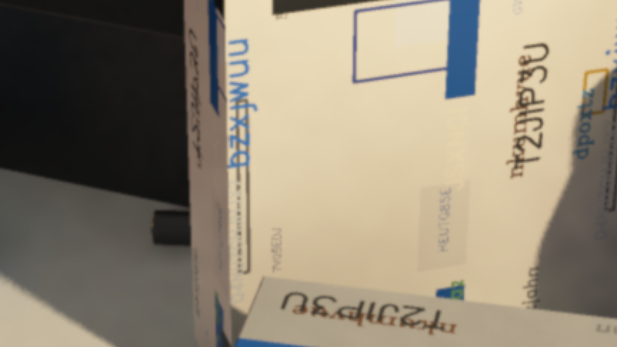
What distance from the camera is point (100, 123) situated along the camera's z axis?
85.2 centimetres

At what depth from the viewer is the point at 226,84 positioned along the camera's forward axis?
665 millimetres

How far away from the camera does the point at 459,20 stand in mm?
680

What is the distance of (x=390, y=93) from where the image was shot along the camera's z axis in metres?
0.686

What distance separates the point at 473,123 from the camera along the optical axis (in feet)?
2.303

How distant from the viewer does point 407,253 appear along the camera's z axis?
72.1 cm

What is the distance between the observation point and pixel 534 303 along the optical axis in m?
0.751

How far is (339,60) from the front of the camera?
0.673 m
